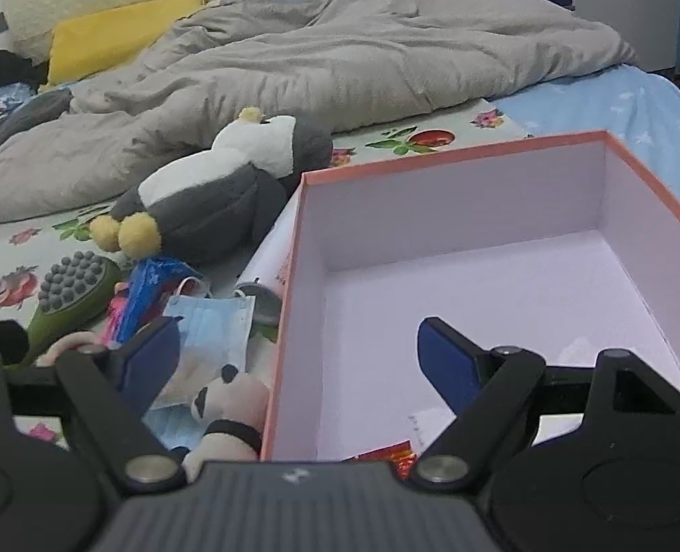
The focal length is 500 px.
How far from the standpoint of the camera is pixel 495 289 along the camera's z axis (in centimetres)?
45.7

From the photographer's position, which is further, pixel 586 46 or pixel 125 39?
pixel 125 39

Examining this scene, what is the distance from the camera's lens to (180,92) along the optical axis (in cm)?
72.9

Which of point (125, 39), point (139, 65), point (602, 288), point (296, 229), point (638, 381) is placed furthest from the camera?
point (125, 39)

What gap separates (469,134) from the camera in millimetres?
702

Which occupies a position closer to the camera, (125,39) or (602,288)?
(602,288)

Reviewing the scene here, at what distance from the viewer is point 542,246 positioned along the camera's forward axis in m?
0.487

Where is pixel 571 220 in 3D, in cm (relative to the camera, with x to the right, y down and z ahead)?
(24.3, -5.1, 47.8)

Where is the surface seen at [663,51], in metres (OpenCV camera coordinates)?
(1.569, -0.983, 1.811)

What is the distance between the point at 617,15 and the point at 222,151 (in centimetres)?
194.6

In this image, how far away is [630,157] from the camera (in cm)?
37.9

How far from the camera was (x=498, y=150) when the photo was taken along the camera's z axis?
0.436 m

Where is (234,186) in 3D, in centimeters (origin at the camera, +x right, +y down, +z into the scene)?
(-11.2, -9.5, 51.8)

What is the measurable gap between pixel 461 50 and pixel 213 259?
23.66 inches

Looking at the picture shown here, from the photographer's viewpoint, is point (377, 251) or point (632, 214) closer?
point (632, 214)

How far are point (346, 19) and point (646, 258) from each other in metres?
0.842

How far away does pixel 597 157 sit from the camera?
16.99 inches

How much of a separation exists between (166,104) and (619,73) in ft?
2.748

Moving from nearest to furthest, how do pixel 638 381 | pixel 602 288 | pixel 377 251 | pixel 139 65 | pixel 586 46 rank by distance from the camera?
pixel 638 381, pixel 602 288, pixel 377 251, pixel 586 46, pixel 139 65

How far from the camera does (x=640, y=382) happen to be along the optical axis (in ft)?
0.256

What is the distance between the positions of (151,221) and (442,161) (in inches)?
11.24

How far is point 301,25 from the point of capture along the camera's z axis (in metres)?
1.049

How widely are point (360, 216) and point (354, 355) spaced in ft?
0.441
